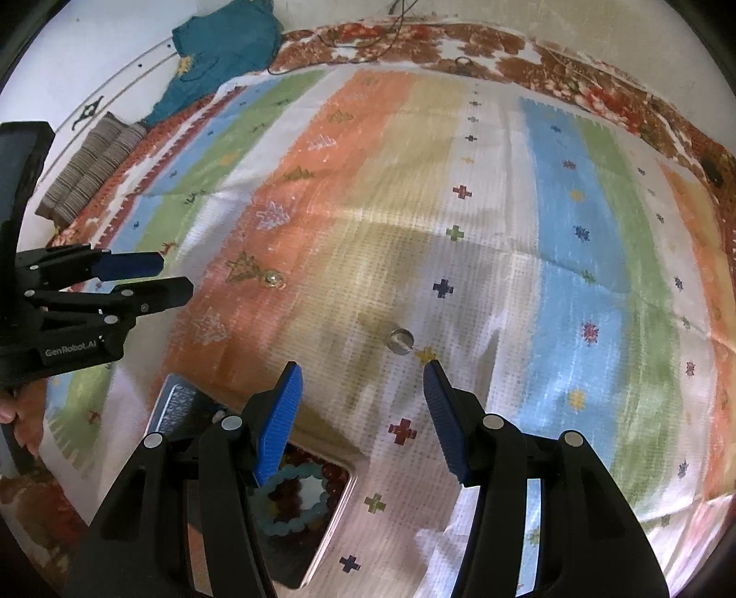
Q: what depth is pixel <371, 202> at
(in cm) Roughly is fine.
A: 27
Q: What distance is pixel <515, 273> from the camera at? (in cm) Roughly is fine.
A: 22
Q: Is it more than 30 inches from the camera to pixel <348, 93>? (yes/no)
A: No.
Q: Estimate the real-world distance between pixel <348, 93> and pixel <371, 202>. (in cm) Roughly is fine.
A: 28
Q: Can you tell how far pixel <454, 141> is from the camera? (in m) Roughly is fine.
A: 0.30
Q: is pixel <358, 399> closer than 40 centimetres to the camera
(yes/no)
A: Yes.
